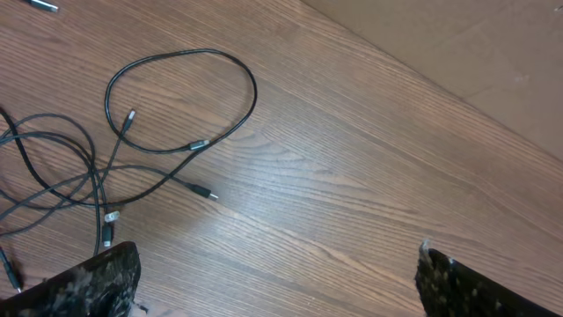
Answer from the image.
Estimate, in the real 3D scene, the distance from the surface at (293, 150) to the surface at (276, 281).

21.1 cm

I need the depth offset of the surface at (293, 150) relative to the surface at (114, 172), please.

7.6 cm

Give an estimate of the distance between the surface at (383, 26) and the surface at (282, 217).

36.8 cm

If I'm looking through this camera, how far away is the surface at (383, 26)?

49.3 cm

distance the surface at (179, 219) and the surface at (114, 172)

11.1 cm

